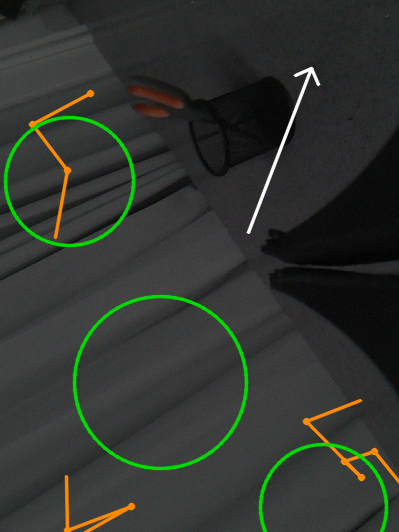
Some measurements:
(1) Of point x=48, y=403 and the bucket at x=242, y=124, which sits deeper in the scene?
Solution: point x=48, y=403
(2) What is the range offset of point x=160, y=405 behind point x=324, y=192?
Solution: ~0.183 meters
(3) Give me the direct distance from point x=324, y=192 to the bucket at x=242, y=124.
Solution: ~0.121 meters
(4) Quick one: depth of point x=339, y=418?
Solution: ~0.631 meters
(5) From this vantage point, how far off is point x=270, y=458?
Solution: ~0.604 meters
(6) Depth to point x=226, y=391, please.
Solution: ~0.636 meters
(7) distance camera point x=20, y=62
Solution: ~0.992 meters
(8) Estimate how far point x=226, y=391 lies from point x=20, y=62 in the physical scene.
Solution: ~0.894 meters
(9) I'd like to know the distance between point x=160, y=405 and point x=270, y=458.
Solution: ~0.181 meters
